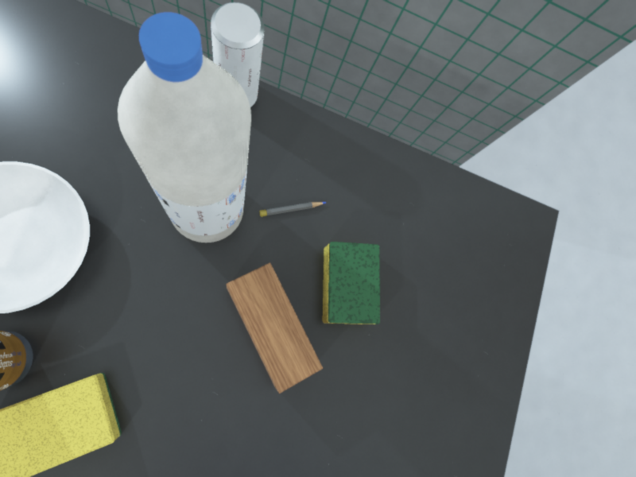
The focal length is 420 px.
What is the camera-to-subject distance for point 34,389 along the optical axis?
440mm

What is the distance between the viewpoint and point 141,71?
0.246 metres

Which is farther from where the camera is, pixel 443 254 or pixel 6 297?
pixel 443 254

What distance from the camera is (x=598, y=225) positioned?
1.513m

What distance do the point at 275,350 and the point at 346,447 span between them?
15.1 cm

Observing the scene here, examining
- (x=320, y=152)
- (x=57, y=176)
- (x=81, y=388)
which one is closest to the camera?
(x=81, y=388)

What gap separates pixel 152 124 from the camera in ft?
0.837

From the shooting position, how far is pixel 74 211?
46.5cm

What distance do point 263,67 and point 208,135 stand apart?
789 millimetres

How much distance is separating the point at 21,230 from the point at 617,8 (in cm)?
80.4

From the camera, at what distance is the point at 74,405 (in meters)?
0.417

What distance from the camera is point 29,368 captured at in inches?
17.35

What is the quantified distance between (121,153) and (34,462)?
33.3 centimetres

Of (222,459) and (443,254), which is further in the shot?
(443,254)

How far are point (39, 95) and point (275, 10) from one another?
46.8 centimetres

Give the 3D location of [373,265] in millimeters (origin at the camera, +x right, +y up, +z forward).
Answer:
(65, -32, 500)

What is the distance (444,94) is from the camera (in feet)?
2.808

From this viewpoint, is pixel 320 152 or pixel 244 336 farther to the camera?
pixel 320 152

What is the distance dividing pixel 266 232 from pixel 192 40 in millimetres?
318

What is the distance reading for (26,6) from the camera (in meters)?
0.522

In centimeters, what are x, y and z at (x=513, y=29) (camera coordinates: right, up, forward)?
(30.6, 32.8, 66.4)

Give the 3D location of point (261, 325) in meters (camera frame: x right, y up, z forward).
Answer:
(-0.060, -0.092, 0.449)

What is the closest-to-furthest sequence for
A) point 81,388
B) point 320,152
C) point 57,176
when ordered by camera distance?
1. point 81,388
2. point 57,176
3. point 320,152
